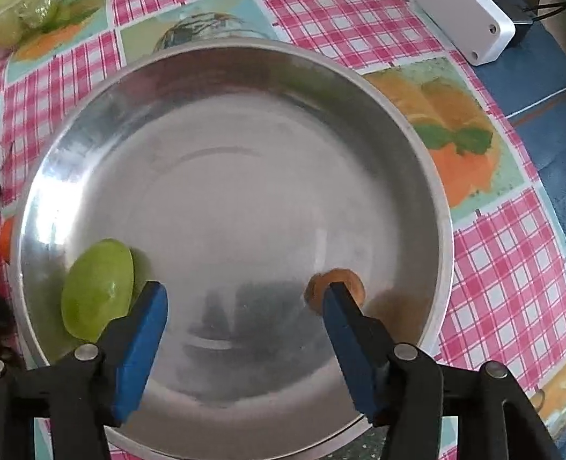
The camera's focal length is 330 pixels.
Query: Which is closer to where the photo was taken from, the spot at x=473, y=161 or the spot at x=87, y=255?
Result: spot at x=87, y=255
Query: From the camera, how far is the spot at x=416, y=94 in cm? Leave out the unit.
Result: 20.6
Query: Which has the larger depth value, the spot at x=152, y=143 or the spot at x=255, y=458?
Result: spot at x=152, y=143
